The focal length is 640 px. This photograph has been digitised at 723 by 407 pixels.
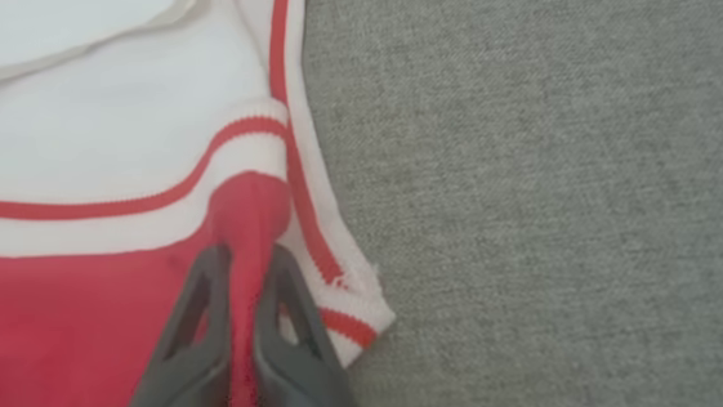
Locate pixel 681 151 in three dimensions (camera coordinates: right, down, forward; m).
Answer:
(0.059, -0.010, 0.130)

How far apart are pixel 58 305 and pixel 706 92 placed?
5.27 inches

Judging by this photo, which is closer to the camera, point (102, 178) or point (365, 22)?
point (102, 178)

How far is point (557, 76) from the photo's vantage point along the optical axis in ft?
0.470

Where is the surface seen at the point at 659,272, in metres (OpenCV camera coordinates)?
(0.050, 0.012, 0.115)

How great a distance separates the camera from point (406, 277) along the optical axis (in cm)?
11.7

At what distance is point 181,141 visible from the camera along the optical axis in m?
0.131

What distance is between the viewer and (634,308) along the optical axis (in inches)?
4.38

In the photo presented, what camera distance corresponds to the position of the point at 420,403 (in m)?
0.103

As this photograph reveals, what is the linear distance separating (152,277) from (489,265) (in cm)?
6.1

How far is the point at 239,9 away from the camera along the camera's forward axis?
0.158m

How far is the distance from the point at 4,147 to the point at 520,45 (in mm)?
118

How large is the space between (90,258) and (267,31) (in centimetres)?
7.2

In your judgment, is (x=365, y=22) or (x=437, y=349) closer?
(x=437, y=349)

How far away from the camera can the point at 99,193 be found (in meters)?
0.126

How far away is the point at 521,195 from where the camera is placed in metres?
0.126

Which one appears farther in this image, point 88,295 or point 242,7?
point 242,7

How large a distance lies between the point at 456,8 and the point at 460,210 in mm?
59

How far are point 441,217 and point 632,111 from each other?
4.5 cm

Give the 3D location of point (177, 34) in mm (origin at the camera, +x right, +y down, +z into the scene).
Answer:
(-43, -39, 146)

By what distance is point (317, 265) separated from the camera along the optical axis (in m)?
0.115
